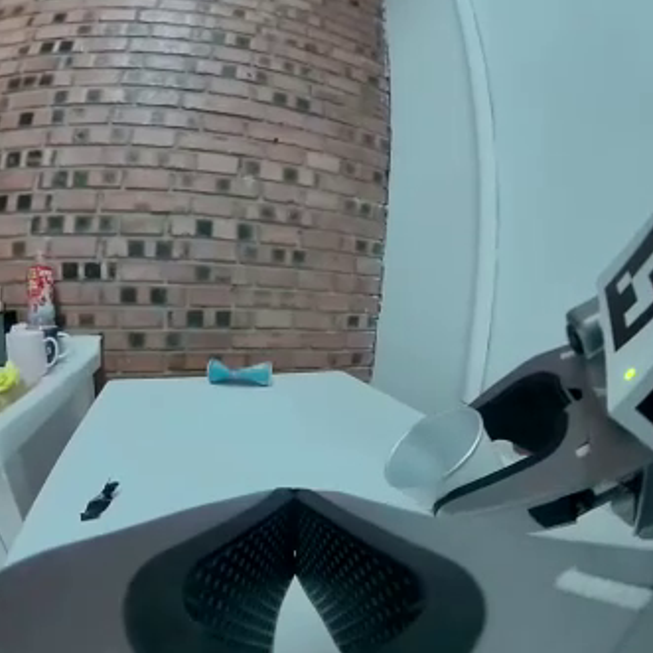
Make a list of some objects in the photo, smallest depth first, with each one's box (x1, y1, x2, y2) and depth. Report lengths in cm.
- white mug: [6, 324, 49, 387]; 49.1 cm
- white mug: [43, 329, 69, 369]; 53.5 cm
- blue bow-shaped object: [207, 359, 272, 387]; 62.8 cm

